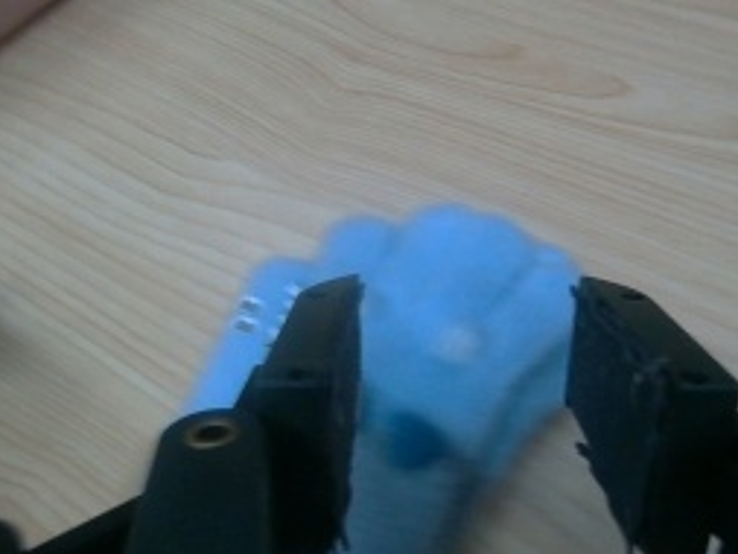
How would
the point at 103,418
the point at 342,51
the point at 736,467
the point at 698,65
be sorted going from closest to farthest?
1. the point at 736,467
2. the point at 103,418
3. the point at 698,65
4. the point at 342,51

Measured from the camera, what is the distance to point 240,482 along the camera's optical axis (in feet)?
0.203

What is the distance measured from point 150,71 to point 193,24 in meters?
0.030

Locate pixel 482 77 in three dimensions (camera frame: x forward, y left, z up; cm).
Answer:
(23.0, -4.2, 7.2)

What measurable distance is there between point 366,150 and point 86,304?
10.3cm

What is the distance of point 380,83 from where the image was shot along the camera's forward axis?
23.6 centimetres

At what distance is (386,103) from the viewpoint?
23.0 cm

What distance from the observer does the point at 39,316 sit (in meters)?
0.200

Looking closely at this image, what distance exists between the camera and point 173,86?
0.252 meters

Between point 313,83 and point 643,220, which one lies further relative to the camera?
point 313,83

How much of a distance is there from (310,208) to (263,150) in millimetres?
33

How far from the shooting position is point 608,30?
234 millimetres

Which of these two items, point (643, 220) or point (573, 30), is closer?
point (643, 220)

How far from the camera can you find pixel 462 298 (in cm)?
15.1

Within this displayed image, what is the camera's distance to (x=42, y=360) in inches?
7.53

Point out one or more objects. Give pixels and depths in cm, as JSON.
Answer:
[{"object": "blue gloves", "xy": [459, 316], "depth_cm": 14.9}]

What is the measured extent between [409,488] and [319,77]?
16.4 cm

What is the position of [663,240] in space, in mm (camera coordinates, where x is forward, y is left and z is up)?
(181, -86, 11)
